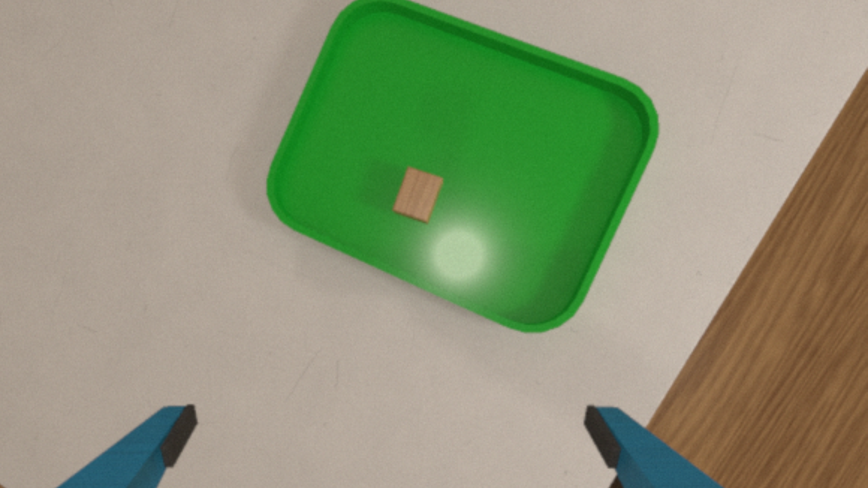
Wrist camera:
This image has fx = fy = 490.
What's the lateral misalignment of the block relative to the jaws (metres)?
Right 0.020 metres
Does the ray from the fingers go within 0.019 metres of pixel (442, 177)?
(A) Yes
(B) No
(B) No
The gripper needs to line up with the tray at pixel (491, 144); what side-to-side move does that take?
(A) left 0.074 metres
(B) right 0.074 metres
(B) right 0.074 metres
